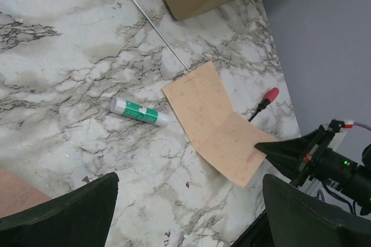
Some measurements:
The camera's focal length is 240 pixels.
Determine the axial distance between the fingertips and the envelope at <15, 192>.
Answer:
Roughly 1.2 inches ahead of the tips.
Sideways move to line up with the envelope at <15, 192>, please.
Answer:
6.5 inches to the left.
